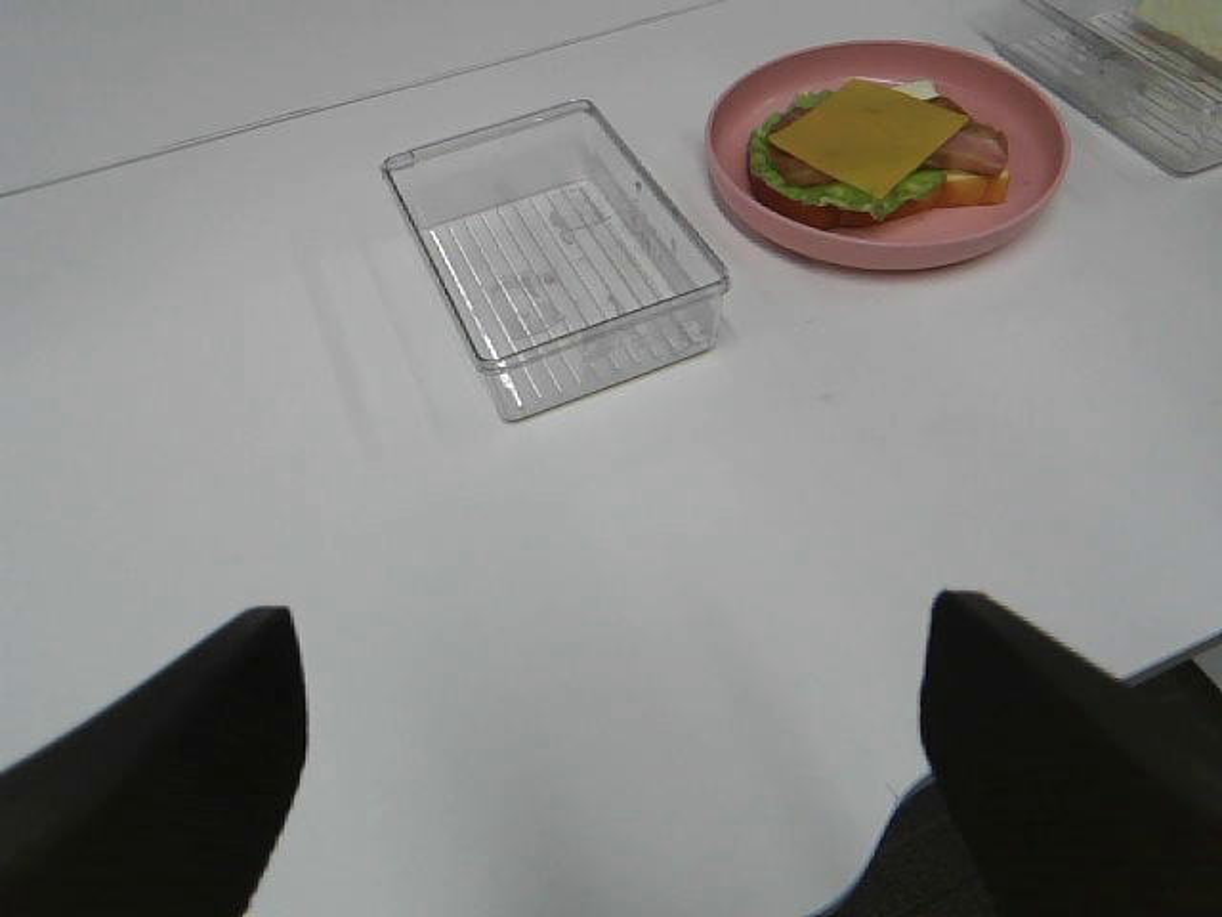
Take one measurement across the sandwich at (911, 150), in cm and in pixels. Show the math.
True size ≈ 14.9 cm
Edge pixels: (748, 159), (1007, 145)
Apparent size = √((1007 - 748)² + (159 - 145)²) = 259 px
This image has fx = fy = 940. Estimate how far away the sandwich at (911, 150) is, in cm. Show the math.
Depth = focal length · true size / apparent size = 940 · 14.9 / 259 = 54.1 cm
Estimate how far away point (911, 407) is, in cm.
46.7
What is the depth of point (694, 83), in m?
0.68
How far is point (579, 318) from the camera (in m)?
0.52
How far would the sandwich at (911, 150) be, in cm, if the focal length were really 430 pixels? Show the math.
Depth = focal length · true size / apparent size = 430 · 14.9 / 259 = 24.7 cm
